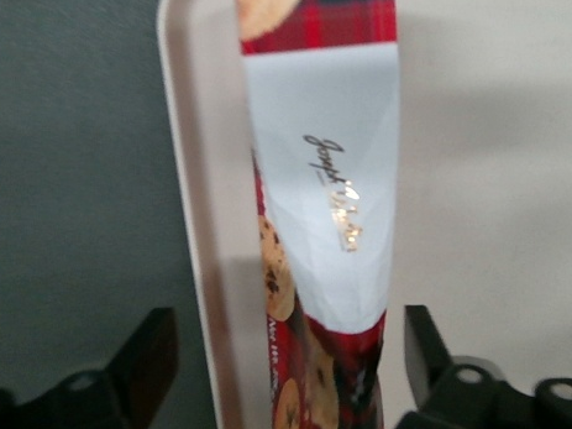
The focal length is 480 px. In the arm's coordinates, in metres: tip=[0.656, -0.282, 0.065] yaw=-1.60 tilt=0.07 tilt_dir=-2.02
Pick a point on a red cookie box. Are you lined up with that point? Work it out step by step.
Red cookie box: at (324, 181)
Spot straight below the gripper: (285, 285)
Offset right in the image: about 0.010 m
Offset up in the image: about 0.056 m
Image right, in the arm's axes = (cos(yaw), sin(yaw)) = (cos(-1.60), sin(-1.60)) = (-0.029, -1.000)
Image up, in the arm's axes = (-sin(yaw), cos(yaw)) = (1.000, -0.029)
Move = offset right * image right + offset up * image up = 0.010 * (-0.029, -1.000) + 0.056 * (1.000, -0.029) = (0.056, -0.012) m
Goal = tip + move = (0.656, -0.282) + (0.056, -0.012) = (0.712, -0.294) m
Distance to move = sqrt(0.056^2 + (-0.012)^2) = 0.057 m
Lined up (within 0.02 m)? 0.057 >= 0.02, so no
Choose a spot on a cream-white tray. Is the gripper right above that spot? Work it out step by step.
Cream-white tray: at (540, 106)
Spot straight below the gripper: (285, 285)
Offset right in the image: about 0.114 m
Offset up in the image: about 0.065 m
Image right, in the arm's axes = (cos(yaw), sin(yaw)) = (cos(-1.60), sin(-1.60)) = (-0.029, -1.000)
Image up, in the arm's axes = (-sin(yaw), cos(yaw)) = (1.000, -0.029)
Move = offset right * image right + offset up * image up = 0.114 * (-0.029, -1.000) + 0.065 * (1.000, -0.029) = (0.062, -0.116) m
Goal = tip + move = (0.656, -0.282) + (0.062, -0.116) = (0.718, -0.398) m
Distance to move = sqrt(0.062^2 + (-0.116)^2) = 0.132 m
Lined up (within 0.02 m)? 0.132 >= 0.02, so no
